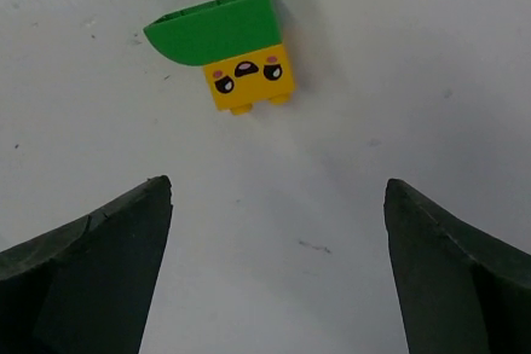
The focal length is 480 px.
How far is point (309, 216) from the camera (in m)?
0.239
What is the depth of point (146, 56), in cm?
20.7
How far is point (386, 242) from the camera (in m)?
0.245
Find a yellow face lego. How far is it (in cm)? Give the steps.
Pixel: (254, 76)
Edge pixels: (212, 93), (291, 70)
Apparent size = sqrt((291 - 212)^2 + (93 - 70)^2) = 82 px
Real size ≈ 3.1 cm
Distance = focal length * real size / apparent size = 480 * 3.1 / 82 = 18.1 cm
